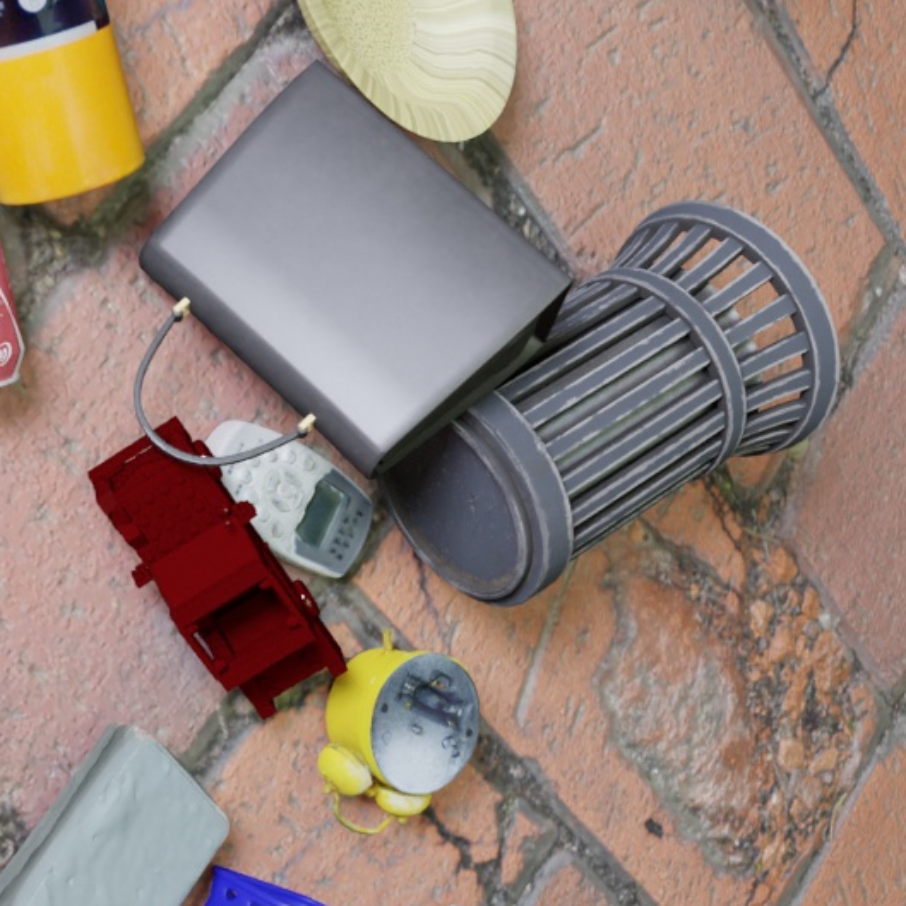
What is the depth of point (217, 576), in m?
0.79
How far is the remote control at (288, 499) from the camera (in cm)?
87.1
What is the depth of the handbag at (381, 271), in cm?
79.3
